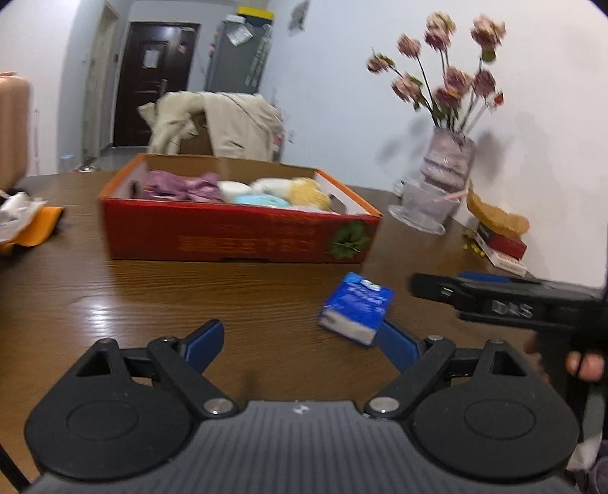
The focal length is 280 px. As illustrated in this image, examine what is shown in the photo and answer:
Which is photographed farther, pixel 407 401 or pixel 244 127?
pixel 244 127

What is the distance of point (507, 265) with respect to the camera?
495 millimetres

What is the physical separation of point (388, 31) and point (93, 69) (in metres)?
3.52

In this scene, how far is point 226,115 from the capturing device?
3.310ft

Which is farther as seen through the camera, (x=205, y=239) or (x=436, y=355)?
(x=205, y=239)

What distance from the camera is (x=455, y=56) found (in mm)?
663

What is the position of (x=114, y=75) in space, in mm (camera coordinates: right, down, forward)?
(-2882, -2718, 2981)

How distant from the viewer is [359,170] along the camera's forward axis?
1.21 metres

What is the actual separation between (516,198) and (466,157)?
0.586 feet

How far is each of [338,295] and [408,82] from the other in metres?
0.62

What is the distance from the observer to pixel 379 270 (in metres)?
0.38

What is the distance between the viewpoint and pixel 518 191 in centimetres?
56.6

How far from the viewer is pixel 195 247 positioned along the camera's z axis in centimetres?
28.9

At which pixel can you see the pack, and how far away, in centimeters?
[357,306], 25.2 centimeters

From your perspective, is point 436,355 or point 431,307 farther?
point 431,307

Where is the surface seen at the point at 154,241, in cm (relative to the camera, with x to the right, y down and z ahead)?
(-15.6, -1.2, 26.9)

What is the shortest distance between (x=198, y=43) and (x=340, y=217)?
4.70 meters

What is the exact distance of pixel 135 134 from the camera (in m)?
3.69
